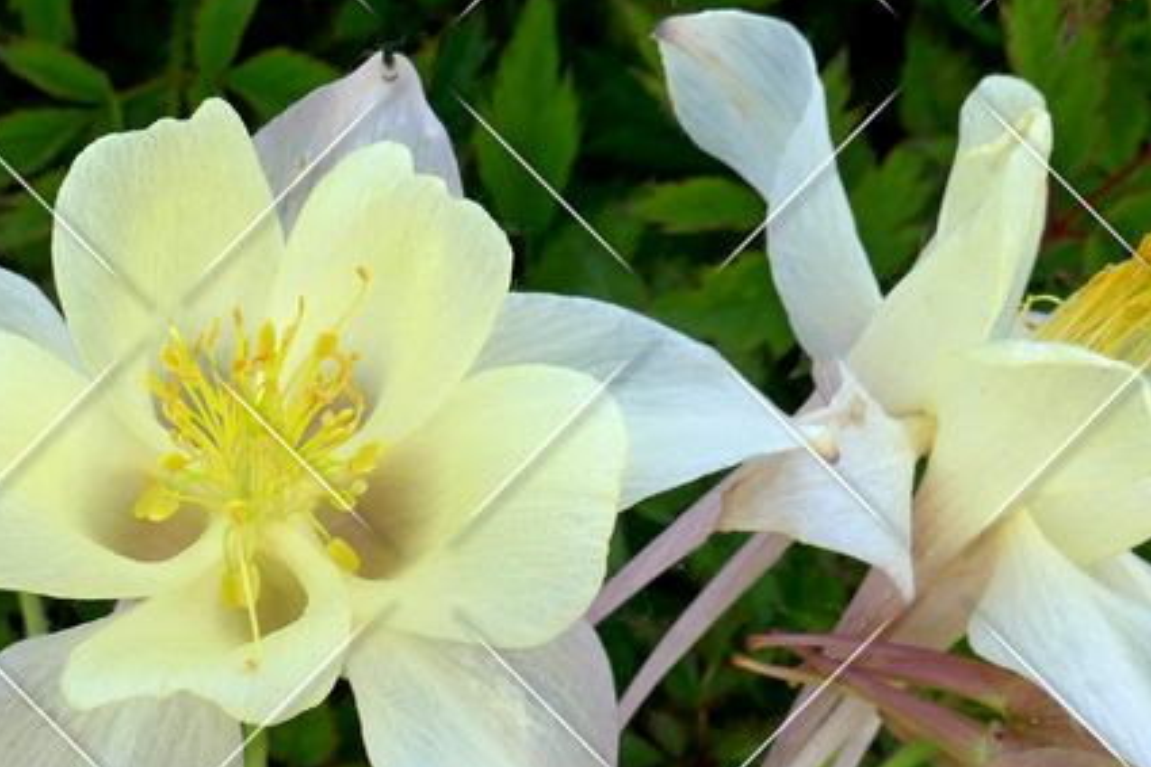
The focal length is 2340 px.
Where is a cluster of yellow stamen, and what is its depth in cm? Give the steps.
Position in the image: (261, 440)
Edges: (250, 662), (269, 321)
Size in the image = √((269 − 250)² + (662 − 321)²) = 342 px
Physical size ≈ 2.4 cm
Distance from the camera = focal length × physical size / size in the image = 2340 × 2.4 / 342 = 16.4 cm
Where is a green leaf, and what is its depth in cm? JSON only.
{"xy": [529, 120], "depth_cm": 20.6}
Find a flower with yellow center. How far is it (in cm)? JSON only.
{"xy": [261, 486], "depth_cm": 16.5}
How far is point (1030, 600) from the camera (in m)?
0.160
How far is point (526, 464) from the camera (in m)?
0.154
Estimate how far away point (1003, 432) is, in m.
0.161
